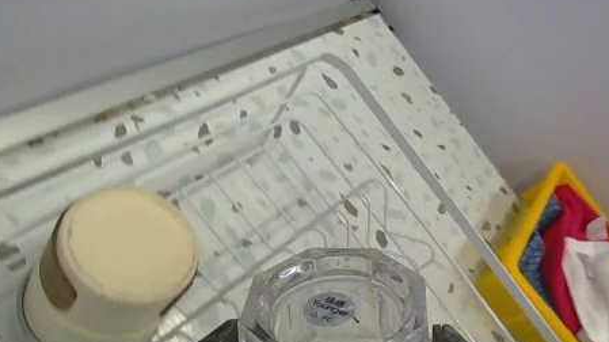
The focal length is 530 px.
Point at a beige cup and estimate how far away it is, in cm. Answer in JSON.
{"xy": [118, 262], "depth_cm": 24.4}
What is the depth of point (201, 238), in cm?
40.1
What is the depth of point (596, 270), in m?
0.604
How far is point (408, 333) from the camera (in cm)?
13.5
